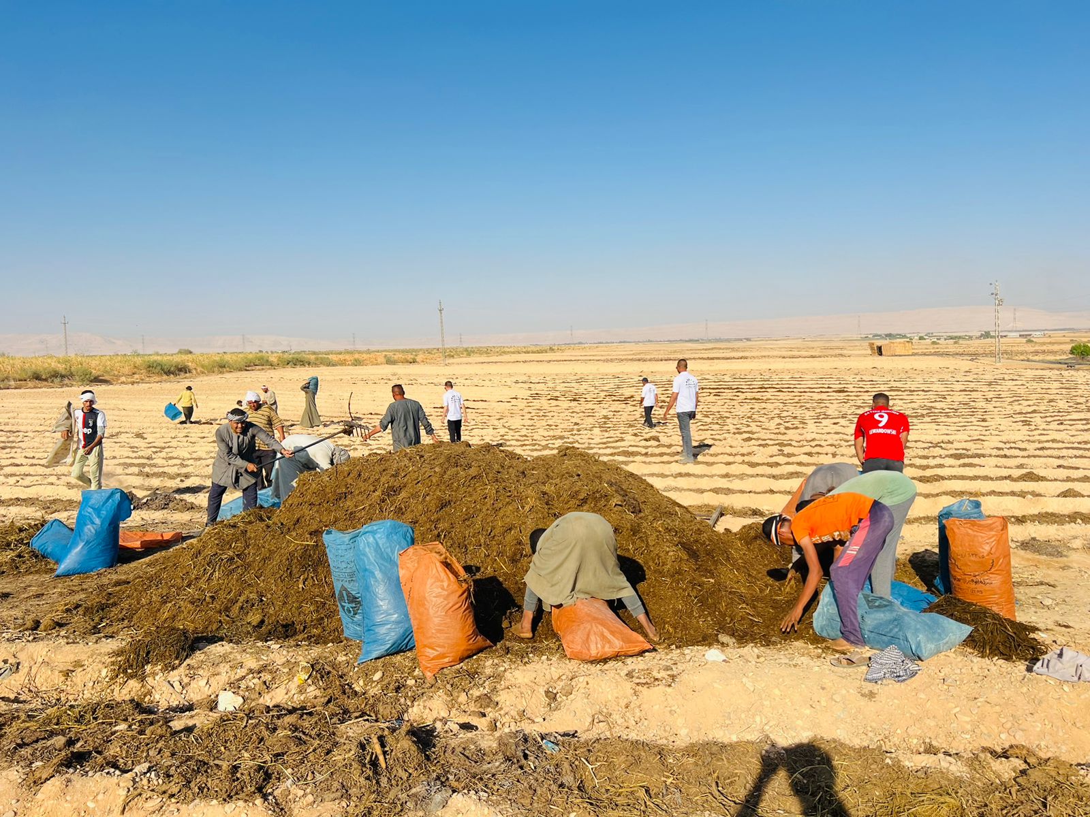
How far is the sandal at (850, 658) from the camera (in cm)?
463.7
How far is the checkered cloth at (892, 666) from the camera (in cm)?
441.0
